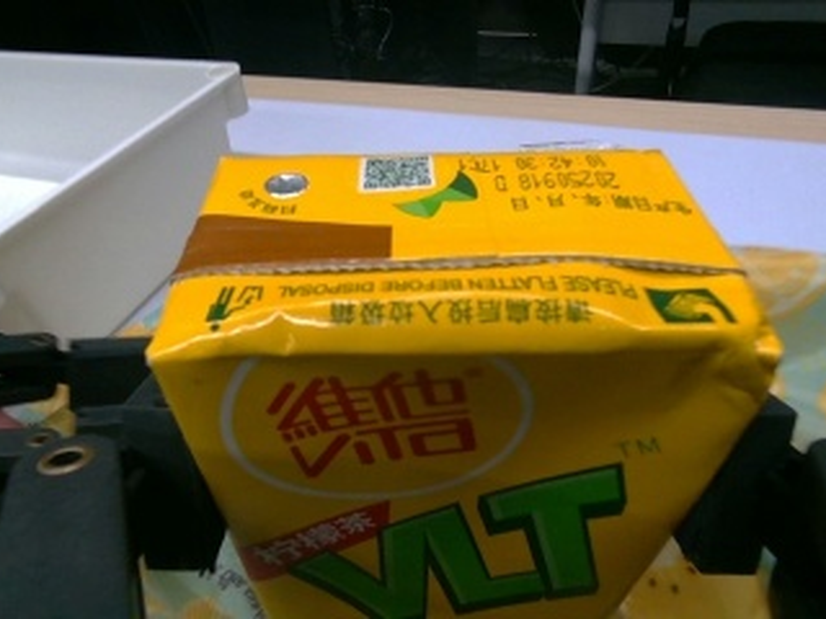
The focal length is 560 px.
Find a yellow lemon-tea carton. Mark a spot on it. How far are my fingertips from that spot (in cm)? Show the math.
Where the fingertips would meet: at (425, 341), depth ≈ 11.2 cm
Yellow lemon-tea carton: at (455, 388), depth ≈ 5.7 cm
Ahead = object depth − fingertip depth = 5.7 − 11.2 = -5.5 cm
Right of the fingertips ≈ -0.1 cm
Down from the fingertips ≈ 0.1 cm
Total distance = √(ahead² + right² + down²) = √((-5.5)² + (-0.1)² + 0.1²) = 5.5 cm
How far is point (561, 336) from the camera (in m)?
0.053
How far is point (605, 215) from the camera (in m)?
0.065
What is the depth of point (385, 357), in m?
0.054
